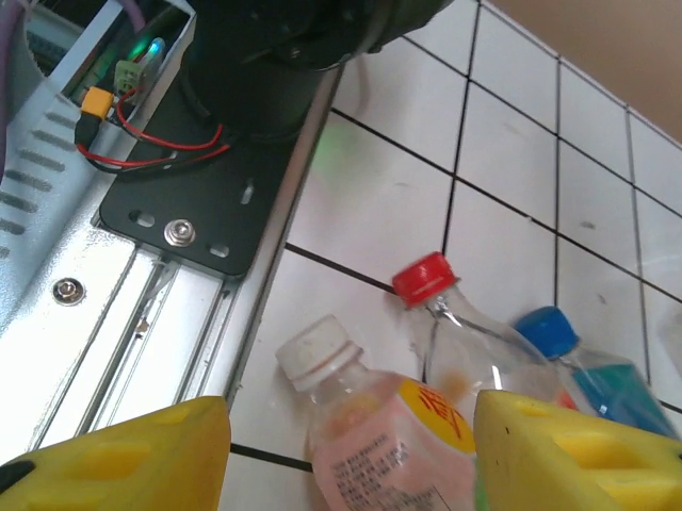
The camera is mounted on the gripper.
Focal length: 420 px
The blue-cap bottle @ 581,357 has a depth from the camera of 0.294 m.
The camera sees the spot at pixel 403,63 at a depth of 0.308 m.
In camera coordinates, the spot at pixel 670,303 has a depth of 0.362 m.
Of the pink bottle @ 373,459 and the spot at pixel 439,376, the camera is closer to the pink bottle @ 373,459.
